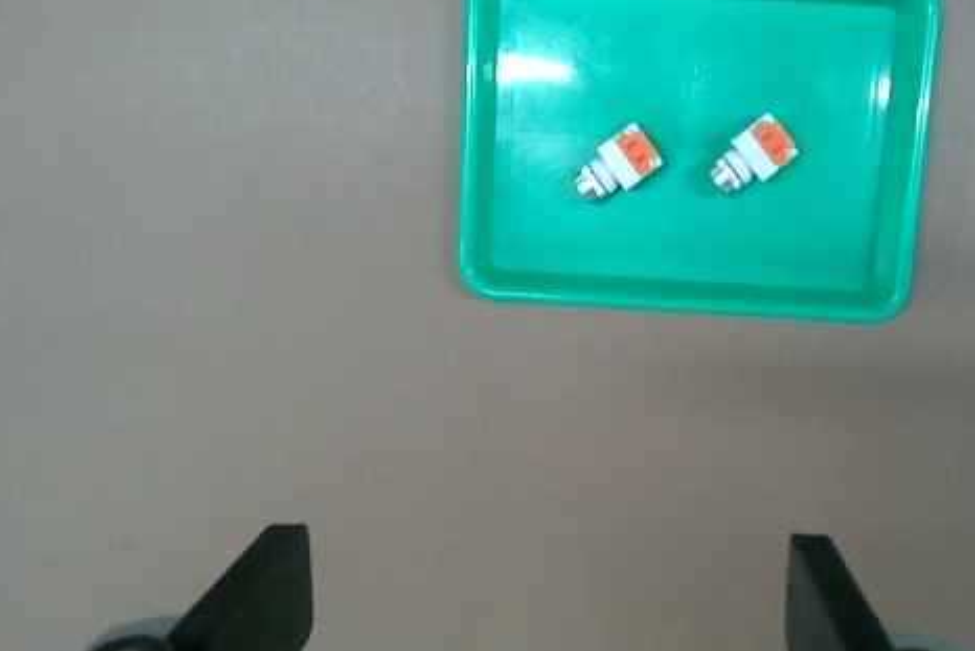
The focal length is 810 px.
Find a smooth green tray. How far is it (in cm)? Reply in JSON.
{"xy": [582, 45], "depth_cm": 60.5}
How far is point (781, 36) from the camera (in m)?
0.600
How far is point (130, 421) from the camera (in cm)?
66.2
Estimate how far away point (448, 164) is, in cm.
62.1
